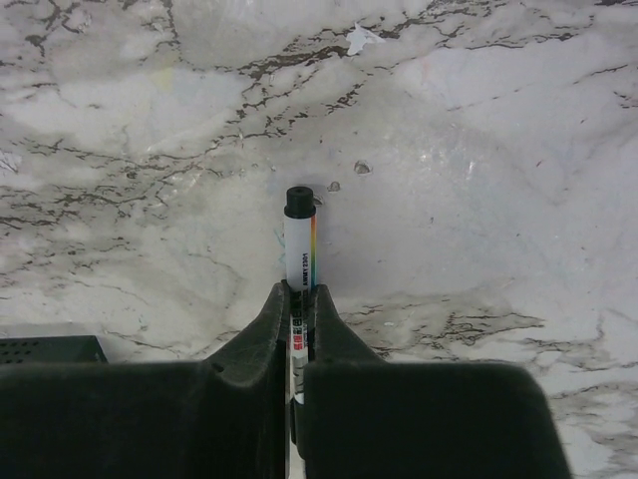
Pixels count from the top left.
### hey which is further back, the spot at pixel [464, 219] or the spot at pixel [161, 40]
the spot at pixel [464, 219]

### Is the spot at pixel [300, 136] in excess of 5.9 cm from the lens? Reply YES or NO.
YES

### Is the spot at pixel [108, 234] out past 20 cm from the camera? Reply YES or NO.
NO

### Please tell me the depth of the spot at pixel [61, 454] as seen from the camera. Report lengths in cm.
3.0 cm

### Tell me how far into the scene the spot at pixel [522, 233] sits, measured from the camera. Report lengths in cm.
13.9 cm

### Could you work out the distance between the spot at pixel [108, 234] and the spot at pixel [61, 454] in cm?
13.1 cm

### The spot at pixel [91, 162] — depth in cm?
13.1 cm

